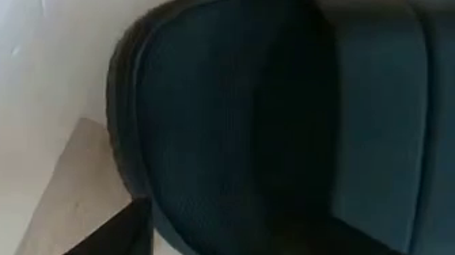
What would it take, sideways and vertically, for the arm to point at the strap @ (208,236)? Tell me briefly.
Translate 1 mm left and 20 mm down.

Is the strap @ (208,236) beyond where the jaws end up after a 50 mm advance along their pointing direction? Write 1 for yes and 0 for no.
0

